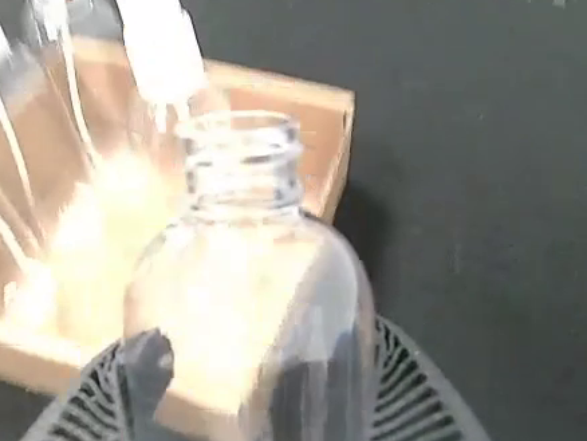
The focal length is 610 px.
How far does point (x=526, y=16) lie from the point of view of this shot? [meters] 0.380
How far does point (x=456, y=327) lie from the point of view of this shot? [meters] 0.259
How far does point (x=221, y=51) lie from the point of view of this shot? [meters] 0.379
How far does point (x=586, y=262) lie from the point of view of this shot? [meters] 0.274
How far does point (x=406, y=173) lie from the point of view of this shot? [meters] 0.312
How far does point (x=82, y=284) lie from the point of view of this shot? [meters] 0.294
